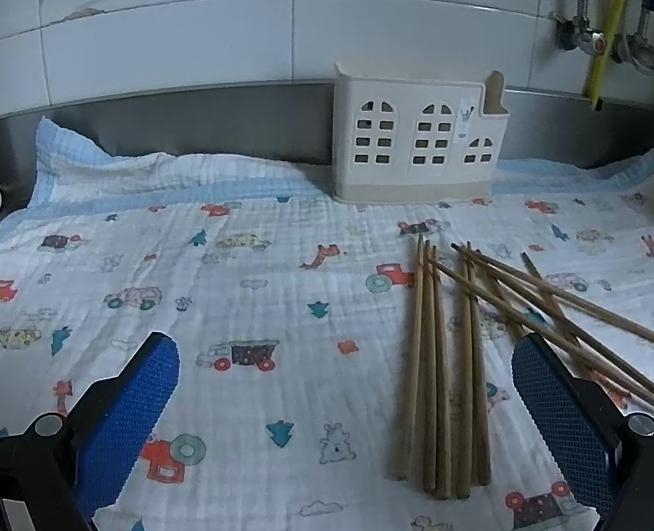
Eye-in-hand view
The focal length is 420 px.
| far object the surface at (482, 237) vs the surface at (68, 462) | the surface at (482, 237) |
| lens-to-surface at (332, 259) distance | 14.4 inches |
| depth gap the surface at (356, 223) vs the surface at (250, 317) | 4.2 inches |
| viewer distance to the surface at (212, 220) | 16.2 inches |
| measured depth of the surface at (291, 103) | 18.2 inches |
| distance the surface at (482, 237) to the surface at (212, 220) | 10.7 inches |
